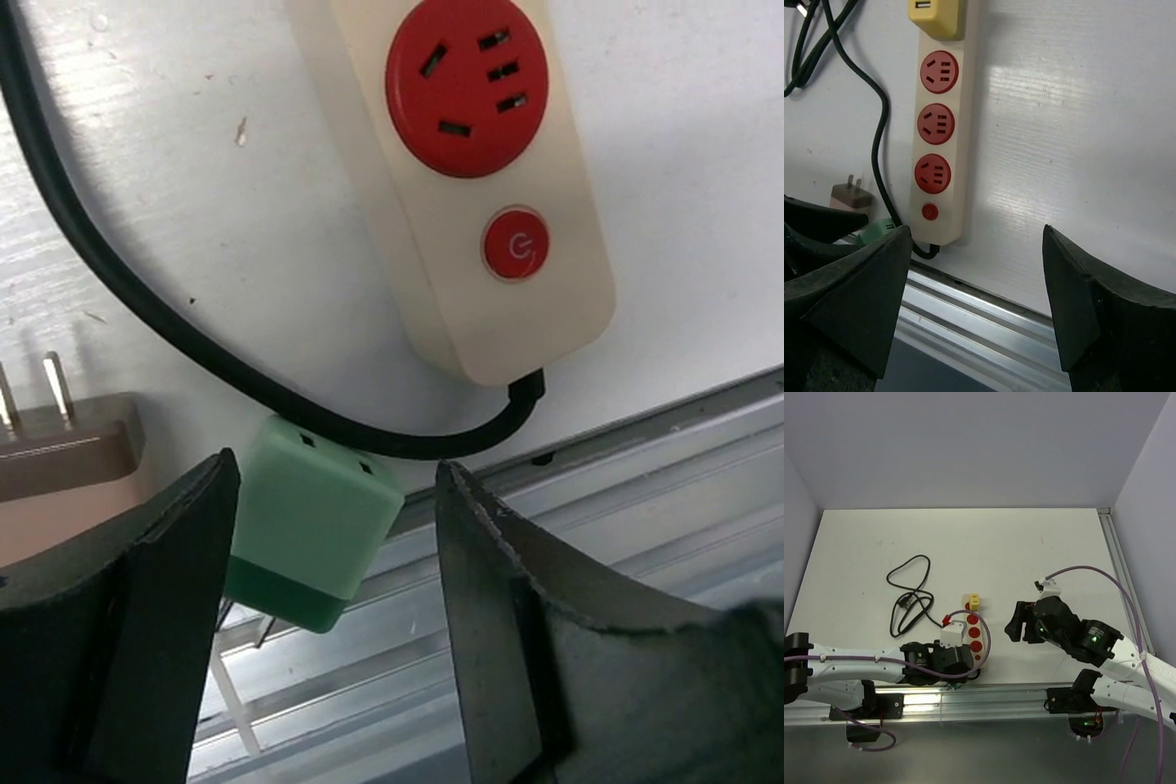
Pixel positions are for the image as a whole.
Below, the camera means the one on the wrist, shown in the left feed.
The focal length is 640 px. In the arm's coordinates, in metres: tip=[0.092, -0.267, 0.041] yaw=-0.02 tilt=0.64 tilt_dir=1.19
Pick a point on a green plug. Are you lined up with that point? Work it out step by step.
Green plug: at (314, 521)
Spot straight below the gripper: (325, 453)
Error right in the picture ≈ -0.004 m
Error up in the picture ≈ -0.018 m
Picture right, in the arm's axes = (cos(yaw), sin(yaw)) = (cos(-0.02), sin(-0.02)) = (1.000, -0.020)
Picture up, in the arm's axes = (-sin(yaw), cos(yaw)) = (0.020, 1.000)
Move = error right × picture right + error up × picture up = -0.004 × (1.000, -0.020) + (-0.018) × (0.020, 1.000) = (-0.004, -0.018) m
Goal = tip + move = (0.092, -0.267) + (-0.004, -0.018) = (0.088, -0.285) m
Distance to move = √((-0.004)² + (-0.018)²) = 0.018 m
Lined up (within 0.02 m)? 0.018 < 0.02, so yes
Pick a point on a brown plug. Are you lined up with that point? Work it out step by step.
Brown plug: at (42, 465)
Spot straight below the gripper: (325, 453)
Error right in the picture ≈ -0.065 m
Error up in the picture ≈ 0.004 m
Picture right, in the arm's axes = (cos(yaw), sin(yaw)) = (cos(-0.02), sin(-0.02)) = (1.000, -0.020)
Picture up, in the arm's axes = (-sin(yaw), cos(yaw)) = (0.020, 1.000)
Move = error right × picture right + error up × picture up = -0.065 × (1.000, -0.020) + 0.004 × (0.020, 1.000) = (-0.065, 0.005) m
Goal = tip + move = (0.092, -0.267) + (-0.065, 0.005) = (0.027, -0.262) m
Distance to move = √((-0.065)² + 0.005²) = 0.065 m
Lined up (within 0.02 m)? 0.065 ≥ 0.02, so no
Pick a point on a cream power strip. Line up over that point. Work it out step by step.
Cream power strip: at (493, 245)
Spot straight below the gripper: (325, 453)
Error right in the picture ≈ 0.037 m
Error up in the picture ≈ 0.051 m
Picture right, in the arm's axes = (cos(yaw), sin(yaw)) = (cos(-0.02), sin(-0.02)) = (1.000, -0.020)
Picture up, in the arm's axes = (-sin(yaw), cos(yaw)) = (0.020, 1.000)
Move = error right × picture right + error up × picture up = 0.037 × (1.000, -0.020) + 0.051 × (0.020, 1.000) = (0.038, 0.050) m
Goal = tip + move = (0.092, -0.267) + (0.038, 0.050) = (0.130, -0.217) m
Distance to move = √(0.038² + 0.050²) = 0.063 m
Already lined up (within 0.02 m)? 0.063 ≥ 0.02, so no
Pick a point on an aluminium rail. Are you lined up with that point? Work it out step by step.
Aluminium rail: at (690, 474)
Spot straight below the gripper: (325, 453)
Error right in the picture ≈ 0.127 m
Error up in the picture ≈ -0.025 m
Picture right, in the arm's axes = (cos(yaw), sin(yaw)) = (cos(-0.02), sin(-0.02)) = (1.000, -0.020)
Picture up, in the arm's axes = (-sin(yaw), cos(yaw)) = (0.020, 1.000)
Move = error right × picture right + error up × picture up = 0.127 × (1.000, -0.020) + (-0.025) × (0.020, 1.000) = (0.127, -0.028) m
Goal = tip + move = (0.092, -0.267) + (0.127, -0.028) = (0.219, -0.295) m
Distance to move = √(0.127² + (-0.028)²) = 0.130 m
Lined up (within 0.02 m)? 0.130 ≥ 0.02, so no
